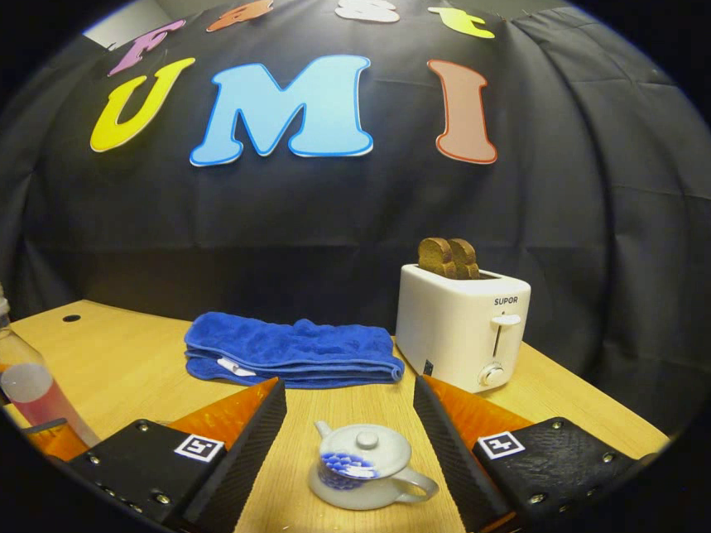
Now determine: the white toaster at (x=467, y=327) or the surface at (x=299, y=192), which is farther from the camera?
surface at (x=299, y=192)
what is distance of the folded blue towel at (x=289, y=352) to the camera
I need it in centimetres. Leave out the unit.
34.1
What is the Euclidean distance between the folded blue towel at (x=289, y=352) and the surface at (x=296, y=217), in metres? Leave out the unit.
0.256
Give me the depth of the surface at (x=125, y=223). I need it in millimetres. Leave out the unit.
406
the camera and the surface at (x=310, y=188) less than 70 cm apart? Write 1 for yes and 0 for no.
1
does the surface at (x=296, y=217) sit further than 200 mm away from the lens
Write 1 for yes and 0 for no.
1
